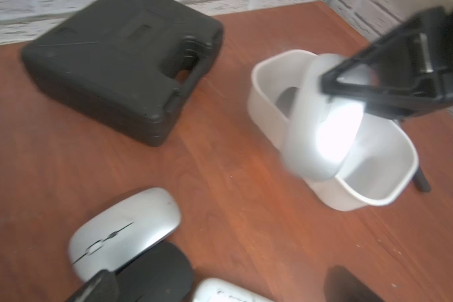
Input: How far would the fingers have to move in a straight line to touch the mouse @ (143, 219)? Report lengths in millimetres.
Output: Around 166 mm
